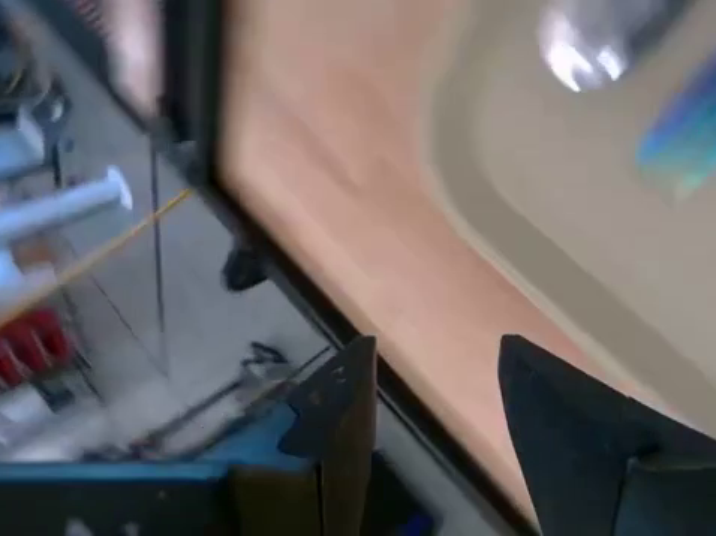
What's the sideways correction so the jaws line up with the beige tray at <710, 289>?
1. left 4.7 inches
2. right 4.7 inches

2. right 4.7 inches

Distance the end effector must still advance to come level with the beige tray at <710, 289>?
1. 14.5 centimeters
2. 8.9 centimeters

2. 8.9 centimeters

